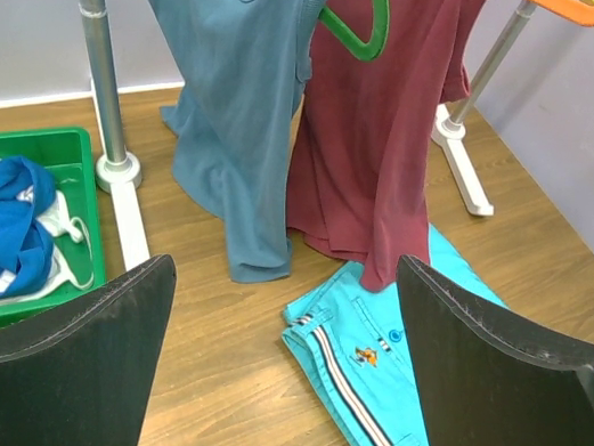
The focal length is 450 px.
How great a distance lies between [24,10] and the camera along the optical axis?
567 millimetres

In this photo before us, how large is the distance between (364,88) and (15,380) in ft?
1.444

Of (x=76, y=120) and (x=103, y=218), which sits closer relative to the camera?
(x=103, y=218)

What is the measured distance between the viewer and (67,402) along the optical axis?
0.086 meters

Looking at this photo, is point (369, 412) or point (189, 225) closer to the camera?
point (369, 412)

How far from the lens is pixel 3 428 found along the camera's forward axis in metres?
0.068

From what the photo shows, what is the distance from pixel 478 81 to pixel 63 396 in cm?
75.0

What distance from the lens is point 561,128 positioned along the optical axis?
78.1cm

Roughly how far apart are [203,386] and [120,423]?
421 mm

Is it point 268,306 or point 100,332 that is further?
point 268,306

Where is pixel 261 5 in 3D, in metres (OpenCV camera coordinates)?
(-0.030, -0.188, 0.378)

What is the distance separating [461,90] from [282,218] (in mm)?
235

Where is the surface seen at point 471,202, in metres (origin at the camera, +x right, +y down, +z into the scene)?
(0.285, -0.034, 0.722)

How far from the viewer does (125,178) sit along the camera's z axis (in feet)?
1.958

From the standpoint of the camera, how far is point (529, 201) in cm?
77.5

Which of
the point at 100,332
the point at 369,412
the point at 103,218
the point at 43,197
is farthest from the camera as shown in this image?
the point at 103,218

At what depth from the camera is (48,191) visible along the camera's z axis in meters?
0.558

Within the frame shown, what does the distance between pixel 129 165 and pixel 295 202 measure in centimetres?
23.0

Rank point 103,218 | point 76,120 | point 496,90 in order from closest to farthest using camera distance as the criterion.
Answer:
point 103,218
point 76,120
point 496,90

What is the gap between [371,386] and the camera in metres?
0.511

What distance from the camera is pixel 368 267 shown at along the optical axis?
572mm

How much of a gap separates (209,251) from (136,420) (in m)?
0.482

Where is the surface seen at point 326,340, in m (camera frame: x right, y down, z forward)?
(0.034, 0.134, 0.514)
